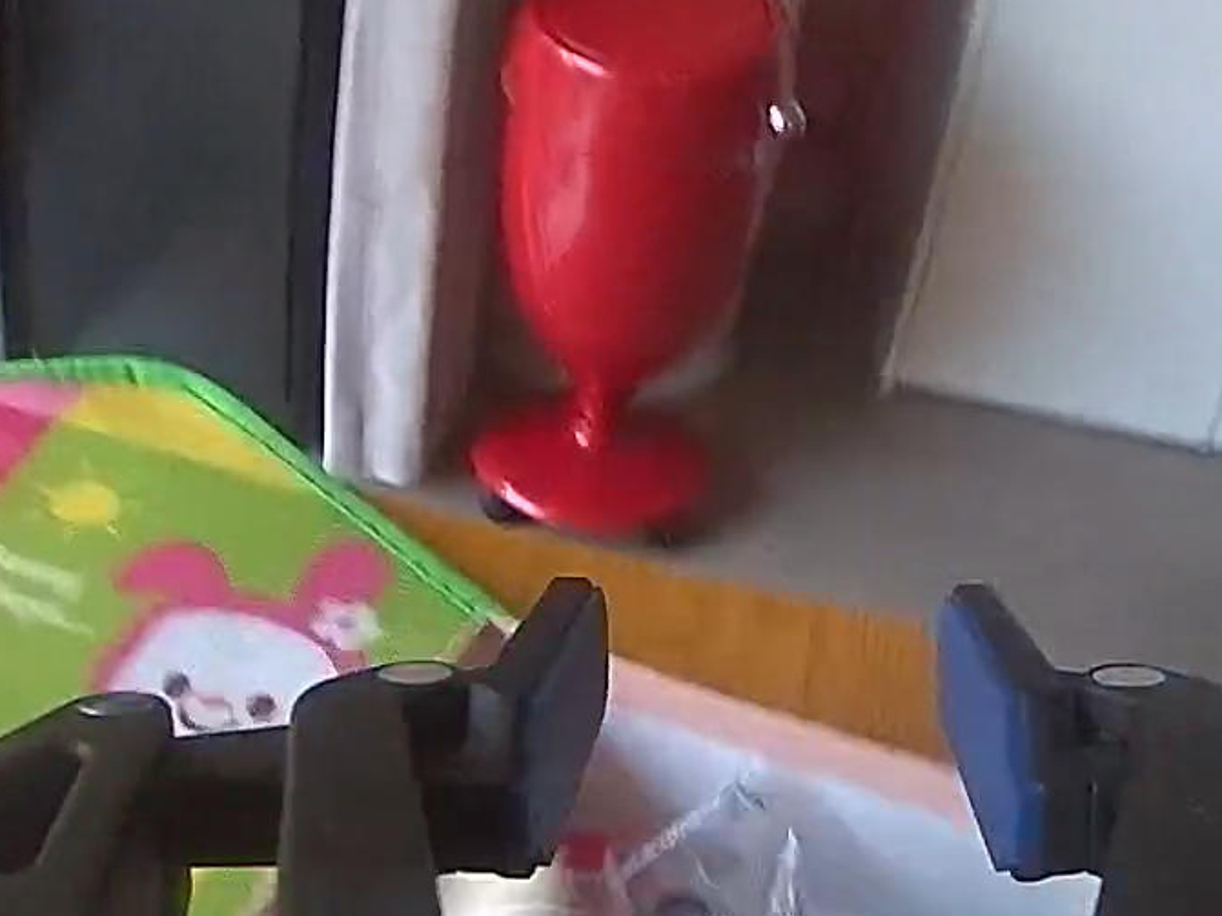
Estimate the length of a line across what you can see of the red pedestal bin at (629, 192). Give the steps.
True size ≈ 23.6 cm
Opposite edges: (498, 231), (751, 251)
Apparent size = sqrt((751 - 498)^2 + (251 - 231)^2) = 254 px
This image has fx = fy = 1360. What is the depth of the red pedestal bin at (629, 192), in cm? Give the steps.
Distance from the camera = focal length * true size / apparent size = 1360 * 23.6 / 254 = 126.4 cm
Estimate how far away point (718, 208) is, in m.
1.219
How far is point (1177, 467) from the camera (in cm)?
176.3
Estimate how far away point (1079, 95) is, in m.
1.606
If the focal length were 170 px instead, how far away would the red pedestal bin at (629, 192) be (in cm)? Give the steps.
Distance from the camera = focal length * true size / apparent size = 170 * 23.6 / 254 = 15.8 cm
